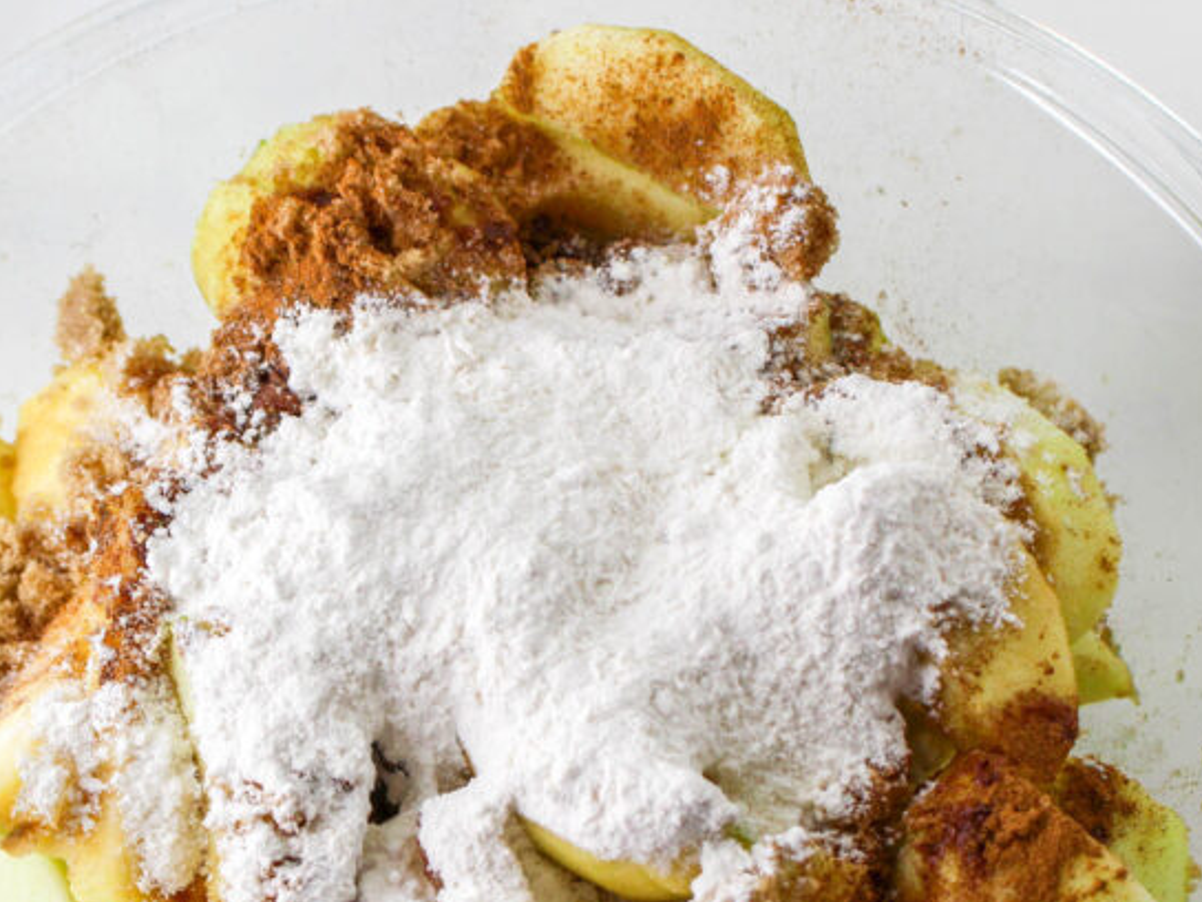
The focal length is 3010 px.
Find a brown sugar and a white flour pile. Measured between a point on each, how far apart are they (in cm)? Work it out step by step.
Brown sugar: pixel (376, 224), depth ≈ 48.3 cm
White flour pile: pixel (553, 620), depth ≈ 44.5 cm
Difference across the image ≈ 6.8 cm
Depth difference = 48.3 − 44.5 = 3.8 cm
Total distance = √(difference across the image² + depth difference²) = √(6.8² + 3.8²) = 7.8 cm
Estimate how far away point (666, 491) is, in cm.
45.9
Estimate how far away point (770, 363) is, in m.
0.48
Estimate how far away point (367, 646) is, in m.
0.45
